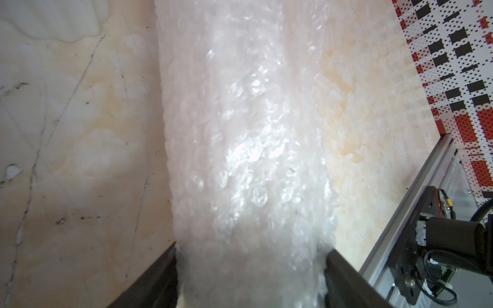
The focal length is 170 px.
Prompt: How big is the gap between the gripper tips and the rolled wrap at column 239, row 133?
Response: 2.5 inches

